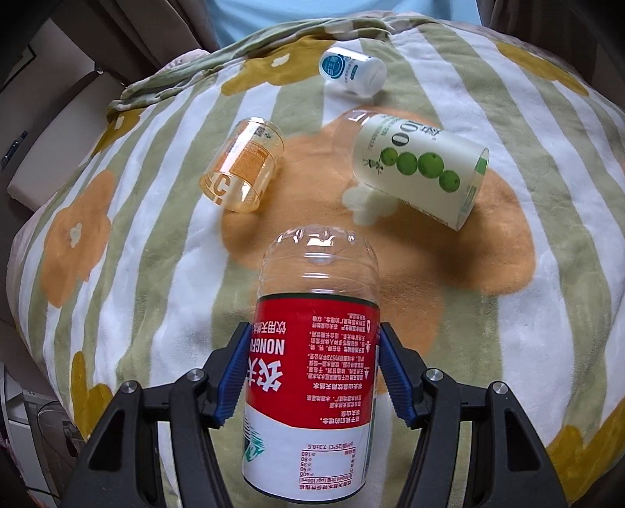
Question: The surface at (462, 119) or the surface at (219, 89): which one is nearer the camera? Answer in a sentence.
Answer: The surface at (462, 119) is in front.

Question: Is the surface at (296, 361) set back farther from the camera than the surface at (226, 303)?
Answer: Nope.

Question: Is the distance from the camera to the surface at (241, 173) smaller than the distance from the camera to the surface at (303, 86)?
Answer: Yep.

Question: How far would I have to move to get from the surface at (226, 303) to the surface at (241, 173) in a straight line? Give it in inches. Tell me briefly.
Answer: Around 4.2 inches.

Question: What depth would a depth sensor at the camera report for the surface at (261, 173)? Give it in inches. Answer in a sentence.
Answer: It's 7.6 inches away.

Question: Next, the distance between the surface at (462, 119) and the surface at (261, 173). Give it in inches. Answer in a sentence.
Answer: That's roughly 8.9 inches.

